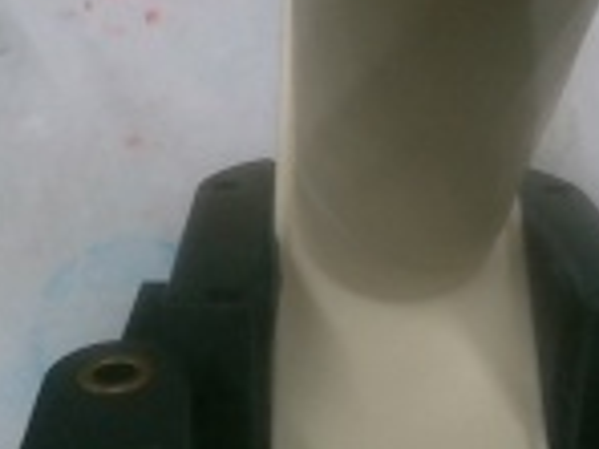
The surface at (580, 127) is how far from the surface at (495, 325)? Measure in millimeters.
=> The distance is about 148 millimeters.
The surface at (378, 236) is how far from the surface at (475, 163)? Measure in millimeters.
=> The distance is about 13 millimeters.
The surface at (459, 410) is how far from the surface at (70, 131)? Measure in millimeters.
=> The distance is about 180 millimeters.
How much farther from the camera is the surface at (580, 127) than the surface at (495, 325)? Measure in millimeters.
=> By about 134 millimeters.
